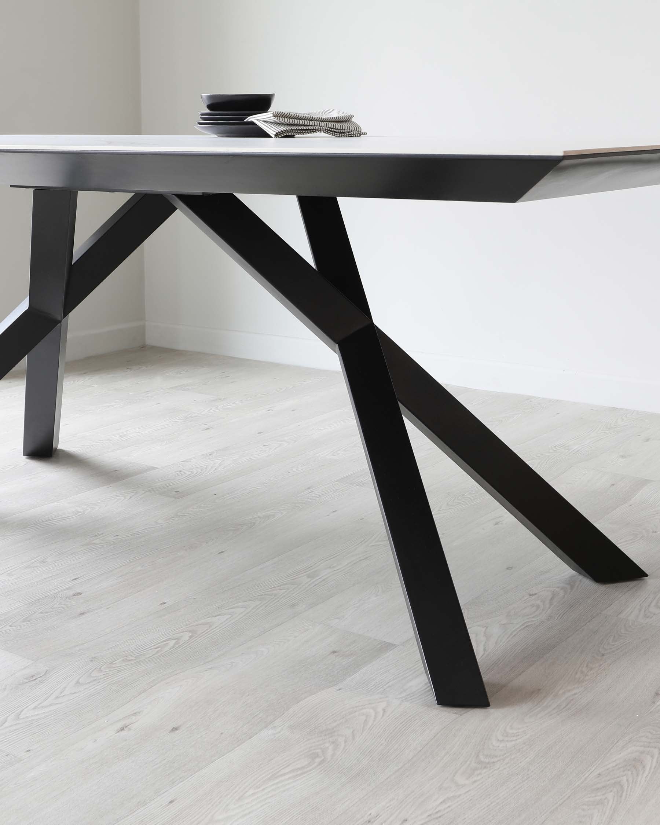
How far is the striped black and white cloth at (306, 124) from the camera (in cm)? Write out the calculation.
Endpoints: (245, 121), (354, 121)
Actual size ≈ 18.0 cm
Apparent size = 354 - 245 = 109 px
Focal length ≈ 910 px
Depth = focal length · actual size / apparent size = 910 · 18.0 / 109 = 150.3 cm
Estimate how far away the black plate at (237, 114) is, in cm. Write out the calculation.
Endpoints: (200, 112), (266, 111)
Actual size ≈ 12.5 cm
Apparent size = √((266 - 200)² + (112 - 111)²) = 66 px
Depth = focal length · actual size / apparent size = 910 · 12.5 / 66 = 172.3 cm
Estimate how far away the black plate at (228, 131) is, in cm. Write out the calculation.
Endpoints: (197, 128), (263, 130)
Actual size ≈ 12.1 cm
Apparent size = √((263 - 197)² + (130 - 128)²) = 66 px
Depth = focal length · actual size / apparent size = 910 · 12.1 / 66 = 166.8 cm
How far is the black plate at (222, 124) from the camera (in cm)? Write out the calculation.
Endpoints: (196, 123), (253, 124)
Actual size ≈ 10.8 cm
Apparent size = √((253 - 196)² + (124 - 123)²) = 57 px
Depth = focal length · actual size / apparent size = 910 · 10.8 / 57 = 172.4 cm
